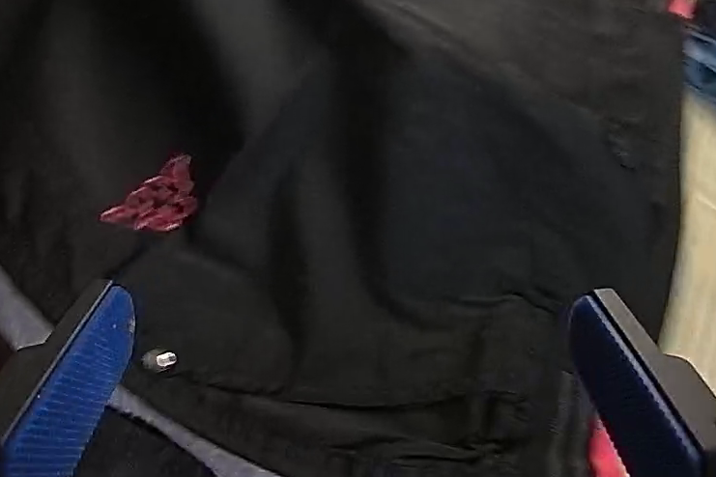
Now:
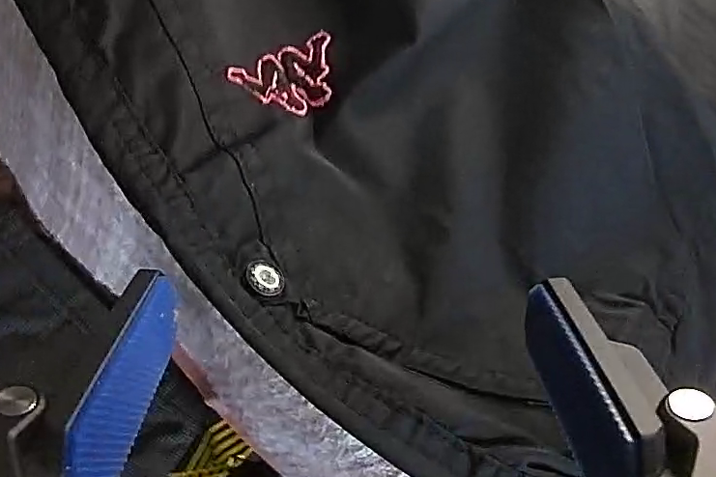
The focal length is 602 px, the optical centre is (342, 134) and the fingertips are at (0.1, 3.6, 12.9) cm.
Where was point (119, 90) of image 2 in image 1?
[28, 251]
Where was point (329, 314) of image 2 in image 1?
[216, 374]
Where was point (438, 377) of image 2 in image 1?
[319, 403]
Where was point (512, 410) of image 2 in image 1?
[395, 417]
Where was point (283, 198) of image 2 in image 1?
[165, 298]
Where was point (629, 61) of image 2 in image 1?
[450, 93]
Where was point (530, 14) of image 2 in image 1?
[352, 80]
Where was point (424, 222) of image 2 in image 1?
[288, 284]
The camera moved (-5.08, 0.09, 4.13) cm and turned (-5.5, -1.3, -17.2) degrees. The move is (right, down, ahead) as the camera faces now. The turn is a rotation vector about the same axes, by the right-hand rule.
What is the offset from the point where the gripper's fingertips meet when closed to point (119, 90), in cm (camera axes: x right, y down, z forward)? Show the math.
In image 1: (28, 251)
Lens distortion: too large to triangulate
Depth ≈ 14.9 cm
Right of the camera ≈ -5.8 cm
Down from the camera ≈ -1.2 cm
From the fingertips = (right, down, depth) − fingertips = (-5.8, -1.2, 14.9) − (0.1, 3.6, 12.9) = (-5.9, -4.8, 2.0) cm
Between the fingers? no
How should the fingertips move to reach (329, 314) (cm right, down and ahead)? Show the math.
In image 1: (216, 374)
Lens distortion: too large to triangulate
Depth ≈ 13.9 cm
Right of the camera = (x − centre x) × depth / focal length = (329 − 342) × 13.9 / 602 = -0.3 cm
Down from the camera = (y − centre y) × depth / focal length = (314 − 134) × 13.9 / 602 = 4.2 cm
From the fingertips = (right, down, depth) − fingertips = (-0.3, 4.2, 13.9) − (0.1, 3.6, 12.9) = (-0.4, 0.6, 1.0) cm
Between the fingers? maybe
